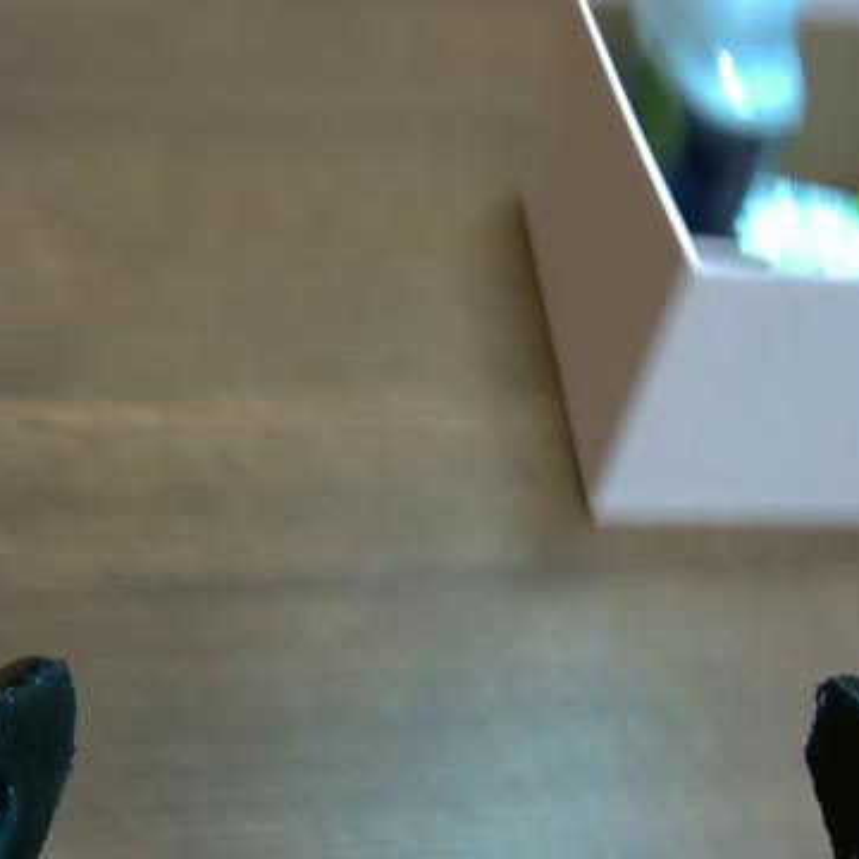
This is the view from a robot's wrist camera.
Prompt: If the hand keeps moving straight where it points, how far until the fingertips are level with the bottle at [714, 70], in metres? Round it. Just the number.
Response: 0.19

Prompt: Exercise: find the lateral displacement from the fingertips to the bottle at [714, 70]. [metres] Round it. Just the number. Positive means right.
Response: 0.08

Prompt: I want to point straight at the bottle at [714, 70]. In my camera view, up or down?
Response: up

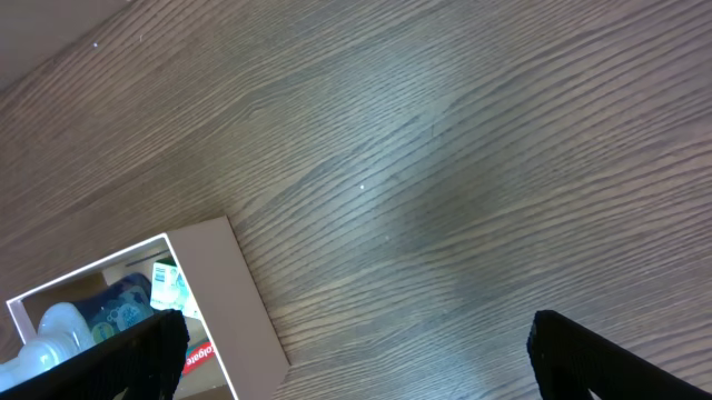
Prompt: If the hand keeps moving straight where it points, how far until the fingertips are level with the bottle at [80, 322], in metres? Round it. Just the number.
Response: 0.18

Prompt: Exercise: find the lateral displacement from the fingertips to the bottle at [80, 322]. [metres] Round it. Just the number. Count right as positive.
Response: -0.25

